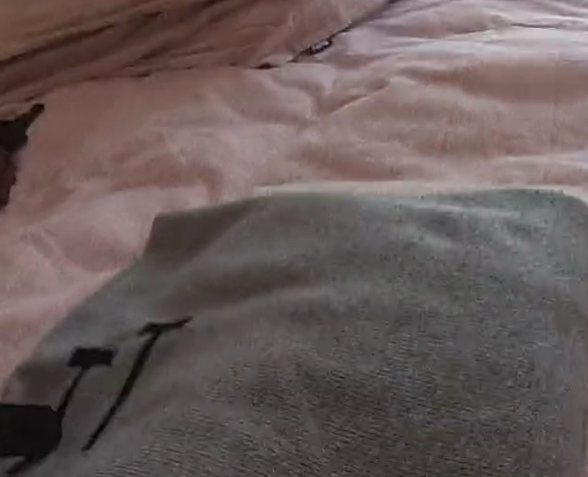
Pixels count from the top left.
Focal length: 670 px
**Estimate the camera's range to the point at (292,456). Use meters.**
0.163 m

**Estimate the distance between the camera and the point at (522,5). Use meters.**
0.692 m

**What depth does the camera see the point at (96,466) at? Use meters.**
0.180 m

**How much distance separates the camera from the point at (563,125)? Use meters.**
0.410 m

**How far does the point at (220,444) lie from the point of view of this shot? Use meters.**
0.171 m

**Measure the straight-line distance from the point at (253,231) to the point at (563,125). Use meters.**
0.243 m

